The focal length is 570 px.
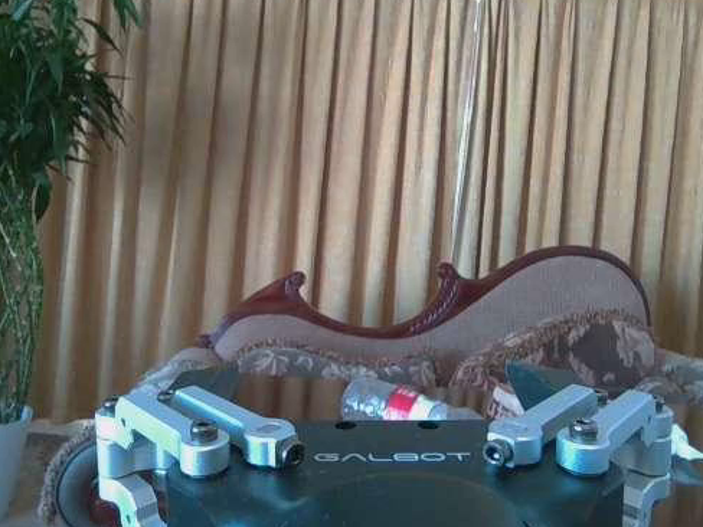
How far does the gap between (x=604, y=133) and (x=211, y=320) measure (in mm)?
2082

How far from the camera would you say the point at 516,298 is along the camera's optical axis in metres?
2.121

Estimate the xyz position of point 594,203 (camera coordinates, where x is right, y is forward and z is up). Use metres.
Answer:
(1.176, 2.746, 0.291)

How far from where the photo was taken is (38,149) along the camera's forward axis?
1.862 metres

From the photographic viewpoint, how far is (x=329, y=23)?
2.585 metres

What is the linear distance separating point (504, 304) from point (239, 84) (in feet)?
5.016

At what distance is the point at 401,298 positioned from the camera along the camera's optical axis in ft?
8.786

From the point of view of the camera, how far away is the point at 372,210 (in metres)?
2.638

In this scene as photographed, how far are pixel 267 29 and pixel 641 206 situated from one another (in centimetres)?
198.6

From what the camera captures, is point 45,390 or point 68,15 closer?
point 68,15

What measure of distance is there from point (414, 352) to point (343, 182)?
96.5 centimetres

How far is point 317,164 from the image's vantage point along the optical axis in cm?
261.1

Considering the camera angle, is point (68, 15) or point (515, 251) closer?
point (68, 15)

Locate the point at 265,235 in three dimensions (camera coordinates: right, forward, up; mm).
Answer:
(-396, 2622, 132)

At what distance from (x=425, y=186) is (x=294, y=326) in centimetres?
98.8

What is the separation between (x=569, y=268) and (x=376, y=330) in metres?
0.765

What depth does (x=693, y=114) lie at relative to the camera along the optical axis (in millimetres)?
2753

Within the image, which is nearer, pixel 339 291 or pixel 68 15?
pixel 68 15

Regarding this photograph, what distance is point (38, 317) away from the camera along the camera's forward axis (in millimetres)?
1990

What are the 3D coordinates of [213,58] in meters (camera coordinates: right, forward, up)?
(-0.632, 2.558, 0.944)

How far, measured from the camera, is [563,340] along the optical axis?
1.901 metres
